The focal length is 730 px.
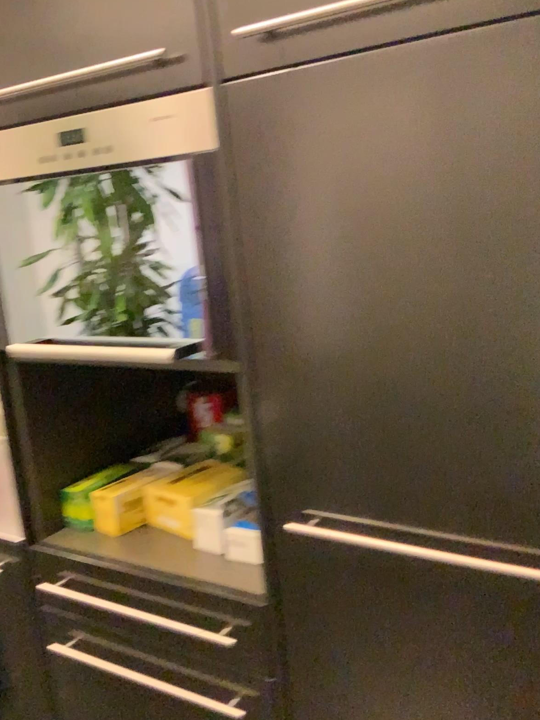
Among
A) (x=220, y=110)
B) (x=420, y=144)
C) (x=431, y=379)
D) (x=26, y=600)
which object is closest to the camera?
(x=420, y=144)

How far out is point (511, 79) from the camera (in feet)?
2.52

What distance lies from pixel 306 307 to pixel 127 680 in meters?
0.85

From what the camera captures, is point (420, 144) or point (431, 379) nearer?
point (420, 144)

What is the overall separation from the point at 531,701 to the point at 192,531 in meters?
0.65

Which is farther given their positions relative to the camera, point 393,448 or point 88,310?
point 88,310

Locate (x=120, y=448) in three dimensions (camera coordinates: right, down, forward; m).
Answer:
(-0.32, 0.19, 1.59)

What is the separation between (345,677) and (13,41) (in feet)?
3.65

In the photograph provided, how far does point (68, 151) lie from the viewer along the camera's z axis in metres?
1.18

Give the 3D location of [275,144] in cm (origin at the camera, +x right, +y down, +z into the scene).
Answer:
(1, -28, 94)

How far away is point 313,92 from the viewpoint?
0.89m

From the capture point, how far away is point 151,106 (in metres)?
1.05

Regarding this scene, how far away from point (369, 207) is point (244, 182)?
18cm

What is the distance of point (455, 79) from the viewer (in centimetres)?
80

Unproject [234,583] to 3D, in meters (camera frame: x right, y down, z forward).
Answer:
(-0.06, 0.36, 1.18)

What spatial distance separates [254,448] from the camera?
106 centimetres

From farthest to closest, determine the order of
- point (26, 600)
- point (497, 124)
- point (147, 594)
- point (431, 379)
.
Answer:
point (26, 600), point (147, 594), point (431, 379), point (497, 124)

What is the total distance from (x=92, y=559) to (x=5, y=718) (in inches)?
22.8

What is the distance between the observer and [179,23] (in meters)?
0.98

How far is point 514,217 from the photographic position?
0.80 m

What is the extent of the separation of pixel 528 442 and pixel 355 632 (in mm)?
410

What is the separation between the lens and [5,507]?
1.67m

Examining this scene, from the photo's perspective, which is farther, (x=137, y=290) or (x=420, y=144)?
(x=137, y=290)
